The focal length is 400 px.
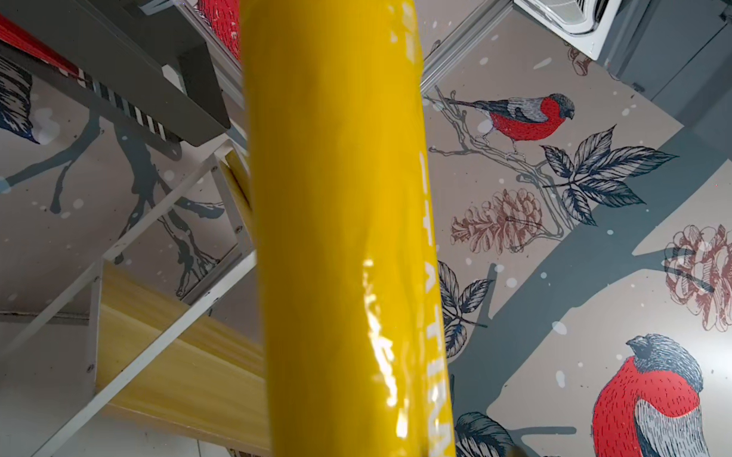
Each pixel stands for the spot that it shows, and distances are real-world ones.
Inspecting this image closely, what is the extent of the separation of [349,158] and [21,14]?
0.946 feet

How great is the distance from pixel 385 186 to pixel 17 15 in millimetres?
294

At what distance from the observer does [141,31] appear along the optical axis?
407mm

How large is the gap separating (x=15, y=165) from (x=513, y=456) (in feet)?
1.93

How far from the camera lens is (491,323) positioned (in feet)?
2.25

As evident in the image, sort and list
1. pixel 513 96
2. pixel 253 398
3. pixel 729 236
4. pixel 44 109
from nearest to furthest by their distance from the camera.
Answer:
pixel 44 109
pixel 253 398
pixel 729 236
pixel 513 96

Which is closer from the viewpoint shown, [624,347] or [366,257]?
[366,257]

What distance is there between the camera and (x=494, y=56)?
0.81 meters

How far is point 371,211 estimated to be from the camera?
67mm

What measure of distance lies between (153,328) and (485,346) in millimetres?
498

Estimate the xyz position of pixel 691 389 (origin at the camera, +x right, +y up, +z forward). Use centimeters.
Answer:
(50.7, -23.5, 58.0)

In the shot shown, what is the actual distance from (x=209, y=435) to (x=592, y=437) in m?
0.56

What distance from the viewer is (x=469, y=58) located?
2.713 ft

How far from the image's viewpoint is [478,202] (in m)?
0.74

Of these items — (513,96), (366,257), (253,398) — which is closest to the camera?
(366,257)

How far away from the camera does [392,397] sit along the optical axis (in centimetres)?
6.6

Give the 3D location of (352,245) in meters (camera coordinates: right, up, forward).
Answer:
(-0.002, -0.003, 0.066)

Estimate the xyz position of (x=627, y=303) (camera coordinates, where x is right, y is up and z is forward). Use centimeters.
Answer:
(43.5, -11.7, 62.9)

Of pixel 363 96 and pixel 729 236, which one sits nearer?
pixel 363 96

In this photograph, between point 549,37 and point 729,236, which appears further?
point 549,37

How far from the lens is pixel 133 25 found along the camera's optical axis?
40.1cm

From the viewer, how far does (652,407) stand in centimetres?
59.0

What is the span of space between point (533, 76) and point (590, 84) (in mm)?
107
